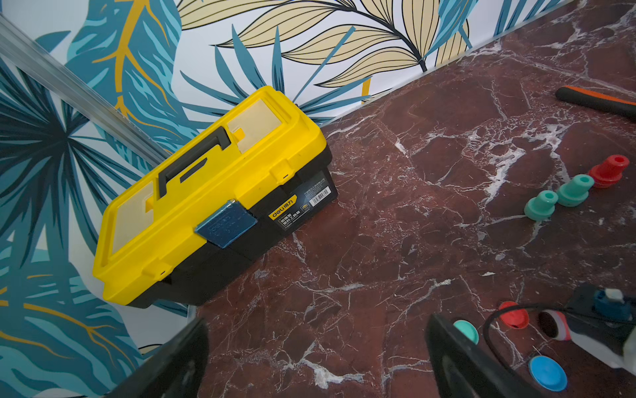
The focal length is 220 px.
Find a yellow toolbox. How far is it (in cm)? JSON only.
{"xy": [241, 185], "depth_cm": 29.8}
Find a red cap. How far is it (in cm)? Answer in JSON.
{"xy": [515, 318], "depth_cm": 25.5}
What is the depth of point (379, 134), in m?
0.475
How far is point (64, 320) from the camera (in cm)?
30.1
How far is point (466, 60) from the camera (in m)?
0.492
